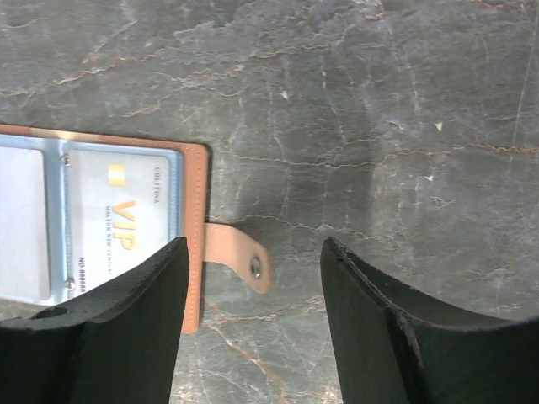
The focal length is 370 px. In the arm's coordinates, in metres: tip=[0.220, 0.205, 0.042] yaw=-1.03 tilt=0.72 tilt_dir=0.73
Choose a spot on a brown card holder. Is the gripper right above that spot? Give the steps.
Brown card holder: at (219, 244)
Where the gripper would land: (267, 222)
Error right in the picture ≈ -0.025 m
Error up in the picture ≈ -0.013 m
Picture right, in the arm's axes = (cos(yaw), sin(yaw)) = (cos(-1.03), sin(-1.03)) = (0.515, -0.857)
Picture up, in the arm's axes = (-sin(yaw), cos(yaw)) = (0.857, 0.515)
Move = error right × picture right + error up × picture up = -0.025 × (0.515, -0.857) + (-0.013) × (0.857, 0.515) = (-0.024, 0.015) m
New position = tip + move = (0.220, 0.205) + (-0.024, 0.015) = (0.196, 0.220) m
Distance to move = √((-0.024)² + 0.015²) = 0.028 m
Lined up (within 0.02 m)? 0.028 ≥ 0.02, so no
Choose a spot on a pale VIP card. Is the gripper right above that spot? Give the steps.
Pale VIP card: at (120, 210)
Where the gripper would land: (267, 222)
Error right in the picture ≈ -0.076 m
Error up in the picture ≈ 0.005 m
Picture right, in the arm's axes = (cos(yaw), sin(yaw)) = (cos(-1.03), sin(-1.03)) = (0.515, -0.857)
Picture up, in the arm's axes = (-sin(yaw), cos(yaw)) = (0.857, 0.515)
Move = error right × picture right + error up × picture up = -0.076 × (0.515, -0.857) + 0.005 × (0.857, 0.515) = (-0.035, 0.068) m
New position = tip + move = (0.220, 0.205) + (-0.035, 0.068) = (0.185, 0.273) m
Distance to move = √((-0.035)² + 0.068²) = 0.076 m
Lined up (within 0.02 m)? 0.076 ≥ 0.02, so no
